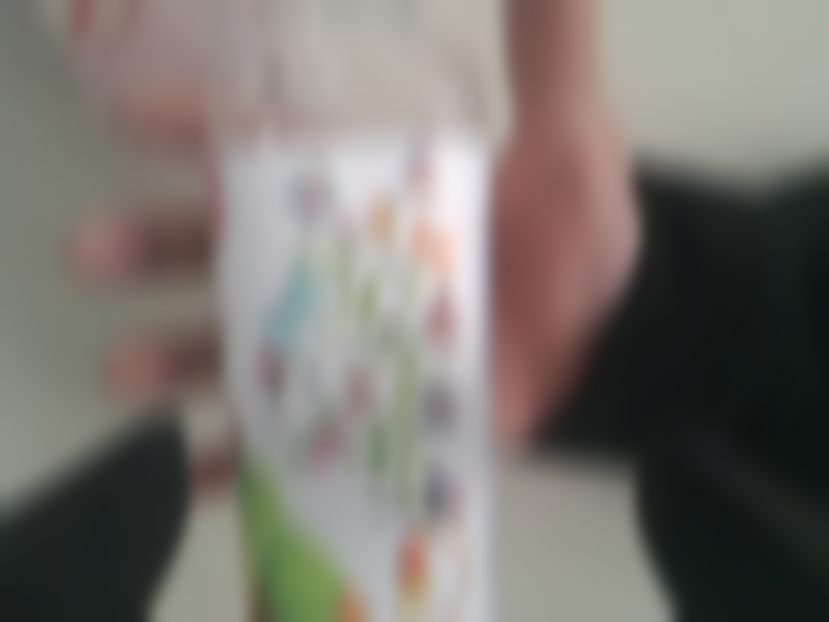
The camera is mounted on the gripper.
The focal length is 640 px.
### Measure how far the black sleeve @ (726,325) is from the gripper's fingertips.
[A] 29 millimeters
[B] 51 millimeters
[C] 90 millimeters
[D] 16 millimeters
C

